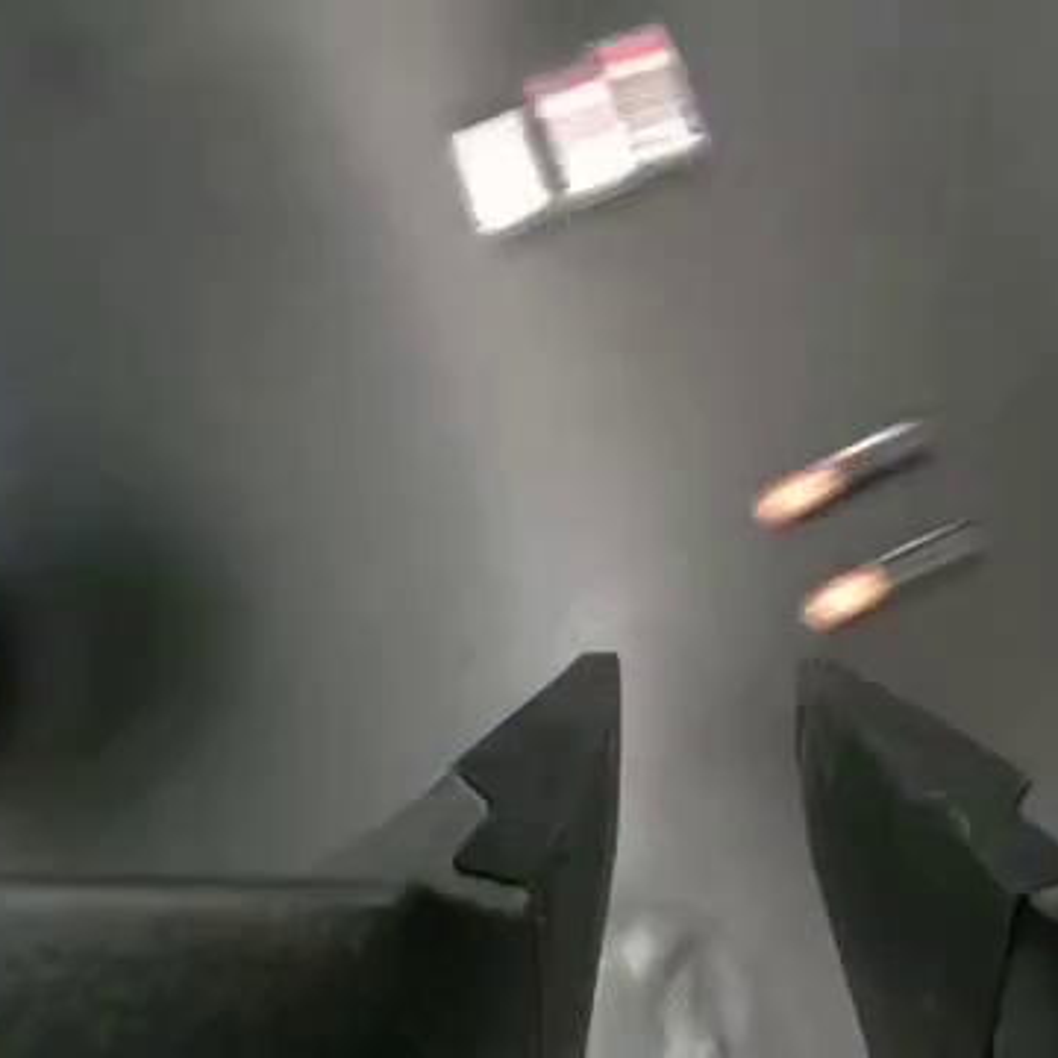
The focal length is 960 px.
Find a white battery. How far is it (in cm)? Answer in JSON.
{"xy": [495, 160], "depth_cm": 27.9}
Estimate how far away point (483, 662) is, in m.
0.266
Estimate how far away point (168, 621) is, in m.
0.285
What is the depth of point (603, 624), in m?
0.261
